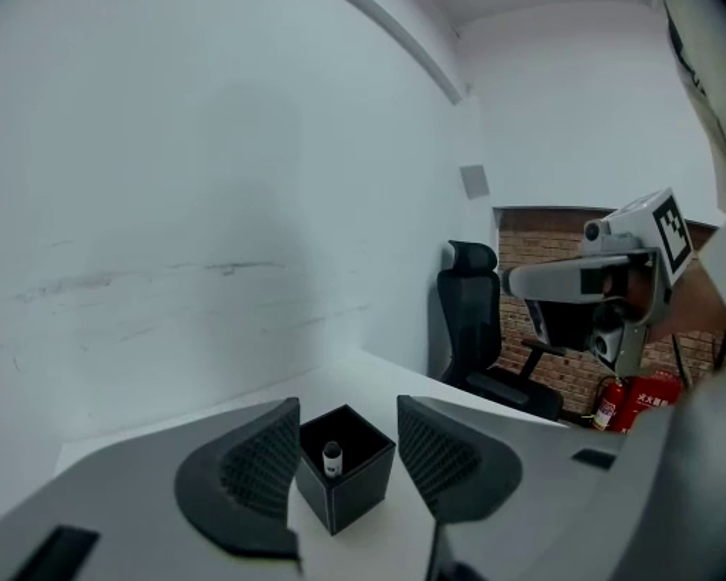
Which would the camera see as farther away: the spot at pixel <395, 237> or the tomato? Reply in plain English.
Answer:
I don't see the tomato anywhere in the frame.
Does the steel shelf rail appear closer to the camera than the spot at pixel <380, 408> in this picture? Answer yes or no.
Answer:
No steel shelf rail in view, so I can't say.
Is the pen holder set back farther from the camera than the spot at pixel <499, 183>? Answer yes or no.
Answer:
No
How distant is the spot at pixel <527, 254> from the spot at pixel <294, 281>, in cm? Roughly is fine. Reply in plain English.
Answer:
About 152cm.
